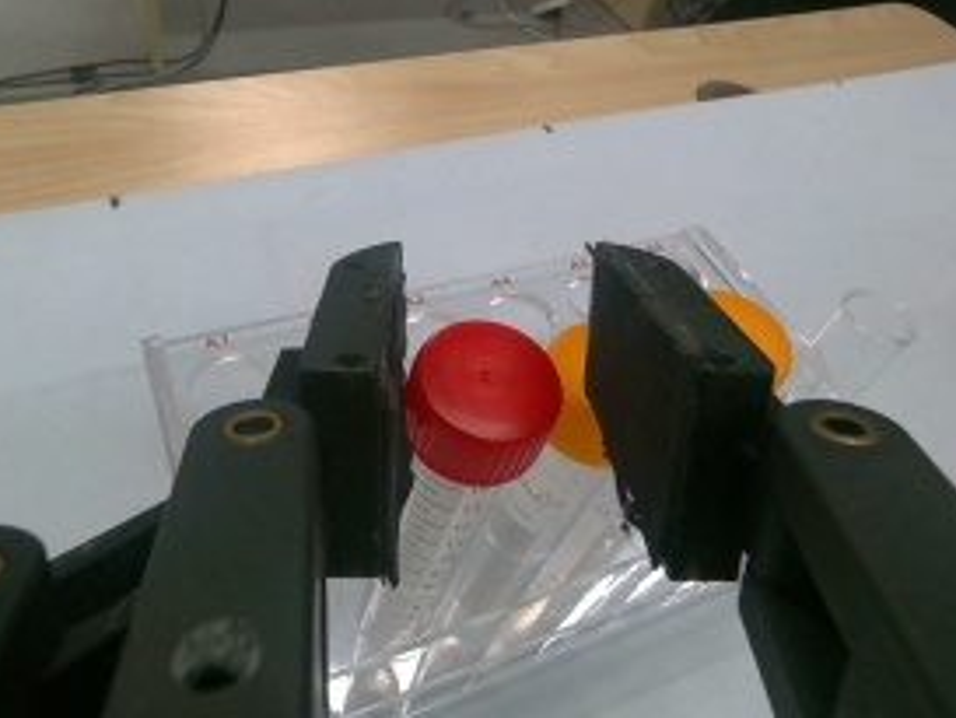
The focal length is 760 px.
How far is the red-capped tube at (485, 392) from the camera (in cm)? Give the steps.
Actual size ≈ 2.0 cm
Opposite edges: (485, 320), (485, 485)
Apparent size = 485 − 320 = 165 px
Distance from the camera = focal length × actual size ÷ apparent size = 760 × 2.0 ÷ 165 = 9.2 cm
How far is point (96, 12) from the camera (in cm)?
165.7
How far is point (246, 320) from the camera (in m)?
0.268
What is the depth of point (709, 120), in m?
0.394
